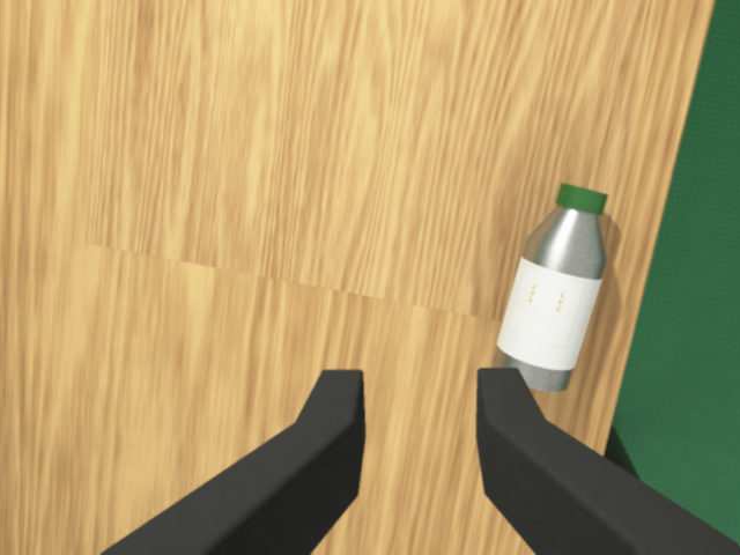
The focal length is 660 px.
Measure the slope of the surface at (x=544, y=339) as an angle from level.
5 deg

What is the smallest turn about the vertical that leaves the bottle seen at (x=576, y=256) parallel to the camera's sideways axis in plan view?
77 deg

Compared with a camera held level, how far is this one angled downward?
75 deg

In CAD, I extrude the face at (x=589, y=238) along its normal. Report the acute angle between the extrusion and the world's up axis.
36 deg

